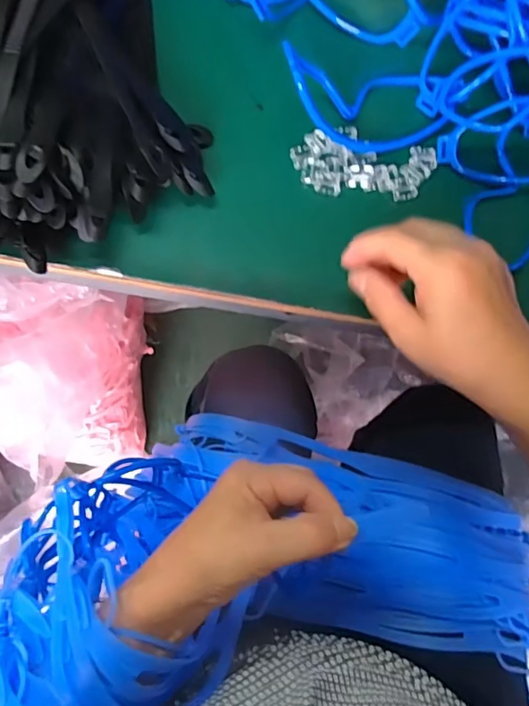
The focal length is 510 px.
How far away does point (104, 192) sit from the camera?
348 mm

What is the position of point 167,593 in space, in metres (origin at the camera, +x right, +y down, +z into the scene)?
(-0.051, 0.127, 0.260)

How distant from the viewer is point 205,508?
0.279 meters

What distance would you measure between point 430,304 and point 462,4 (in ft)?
0.889

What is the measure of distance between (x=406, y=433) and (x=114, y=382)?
50.9 centimetres

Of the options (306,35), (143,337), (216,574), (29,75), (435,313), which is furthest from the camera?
(143,337)

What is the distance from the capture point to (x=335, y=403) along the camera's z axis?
0.948 metres

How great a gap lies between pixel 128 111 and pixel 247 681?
0.398 m

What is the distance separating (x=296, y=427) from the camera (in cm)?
54.6

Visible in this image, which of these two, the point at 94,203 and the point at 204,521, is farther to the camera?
the point at 94,203

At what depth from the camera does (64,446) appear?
0.697 meters

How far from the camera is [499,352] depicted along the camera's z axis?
287mm

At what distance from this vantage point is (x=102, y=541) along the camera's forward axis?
17.89 inches

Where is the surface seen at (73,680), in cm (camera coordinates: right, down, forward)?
(-10.3, 17.8, 26.0)

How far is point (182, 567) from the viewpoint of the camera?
26.2 centimetres

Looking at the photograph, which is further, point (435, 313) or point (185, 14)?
point (185, 14)

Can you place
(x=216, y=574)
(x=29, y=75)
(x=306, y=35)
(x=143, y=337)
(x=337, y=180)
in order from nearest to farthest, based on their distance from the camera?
(x=216, y=574), (x=29, y=75), (x=337, y=180), (x=306, y=35), (x=143, y=337)

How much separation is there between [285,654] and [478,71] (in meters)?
0.455

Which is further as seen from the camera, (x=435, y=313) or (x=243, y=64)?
(x=243, y=64)

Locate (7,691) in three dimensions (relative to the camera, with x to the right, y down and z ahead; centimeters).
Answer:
(-14.5, 19.2, 26.6)

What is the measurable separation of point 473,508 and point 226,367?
0.890 feet

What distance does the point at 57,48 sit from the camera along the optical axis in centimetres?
34.6

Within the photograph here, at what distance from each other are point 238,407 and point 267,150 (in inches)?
10.20
